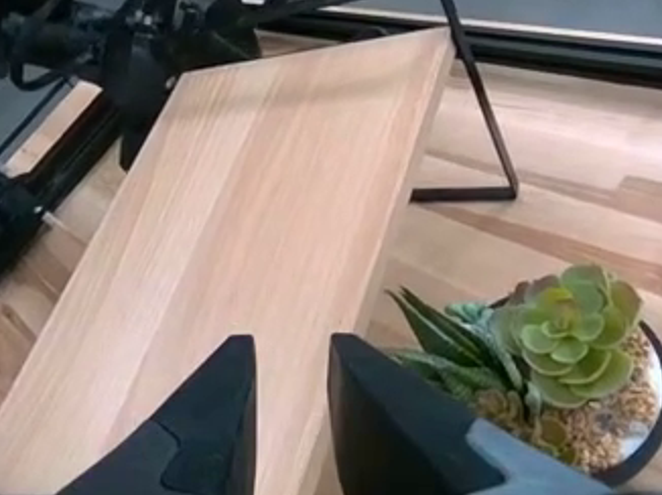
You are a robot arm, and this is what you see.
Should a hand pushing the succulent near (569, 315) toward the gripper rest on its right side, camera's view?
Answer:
Yes
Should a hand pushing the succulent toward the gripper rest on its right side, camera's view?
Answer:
Yes
